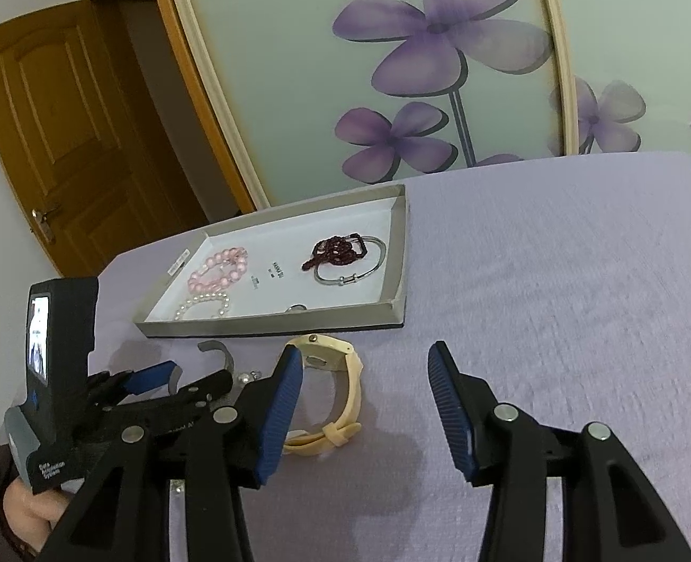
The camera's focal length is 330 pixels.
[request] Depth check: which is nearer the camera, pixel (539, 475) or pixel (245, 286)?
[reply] Looking at pixel (539, 475) and pixel (245, 286), what sits nearer the lens is pixel (539, 475).
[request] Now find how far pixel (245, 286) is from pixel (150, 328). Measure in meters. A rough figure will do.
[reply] From pixel (150, 328) to pixel (245, 286) it is 0.11 m.
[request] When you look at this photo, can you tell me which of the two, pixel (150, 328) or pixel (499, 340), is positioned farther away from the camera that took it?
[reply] Measured from the camera, the farther of pixel (150, 328) and pixel (499, 340) is pixel (150, 328).
